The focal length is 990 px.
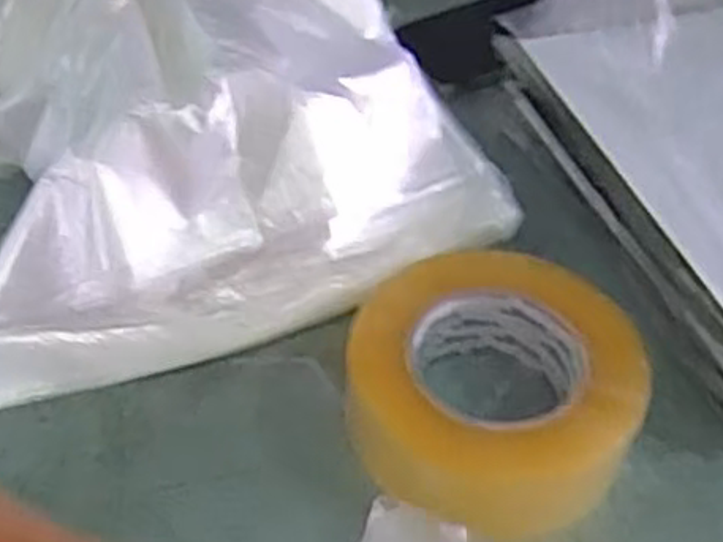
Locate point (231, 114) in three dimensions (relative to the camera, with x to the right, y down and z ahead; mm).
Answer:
(-65, -79, 494)

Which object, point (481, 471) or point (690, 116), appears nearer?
point (481, 471)

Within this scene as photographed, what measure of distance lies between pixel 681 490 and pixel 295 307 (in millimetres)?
207

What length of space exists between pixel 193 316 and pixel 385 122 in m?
0.152

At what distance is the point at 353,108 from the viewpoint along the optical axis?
1.770ft

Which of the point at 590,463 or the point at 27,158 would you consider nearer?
the point at 590,463

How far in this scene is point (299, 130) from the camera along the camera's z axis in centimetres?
51.5

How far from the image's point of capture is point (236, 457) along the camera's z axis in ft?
1.609

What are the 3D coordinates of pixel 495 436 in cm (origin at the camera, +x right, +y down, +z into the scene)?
(5.8, 7.3, 45.1)

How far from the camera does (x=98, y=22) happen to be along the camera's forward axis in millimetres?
514

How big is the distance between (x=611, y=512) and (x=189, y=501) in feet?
0.647

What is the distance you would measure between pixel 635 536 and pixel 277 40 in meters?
0.298

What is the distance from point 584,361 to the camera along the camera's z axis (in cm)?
48.8

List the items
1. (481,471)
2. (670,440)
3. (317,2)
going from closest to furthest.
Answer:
(481,471) < (670,440) < (317,2)

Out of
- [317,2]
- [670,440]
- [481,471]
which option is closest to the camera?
[481,471]

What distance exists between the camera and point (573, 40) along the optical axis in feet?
2.167

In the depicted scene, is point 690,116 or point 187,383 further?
point 690,116

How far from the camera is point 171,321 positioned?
524mm

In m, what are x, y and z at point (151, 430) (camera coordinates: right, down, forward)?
(-0.107, 0.082, 0.499)

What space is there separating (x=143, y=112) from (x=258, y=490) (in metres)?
0.192

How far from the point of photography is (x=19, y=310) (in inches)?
19.73

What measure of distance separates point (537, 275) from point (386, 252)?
85mm

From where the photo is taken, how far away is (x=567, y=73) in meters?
0.658
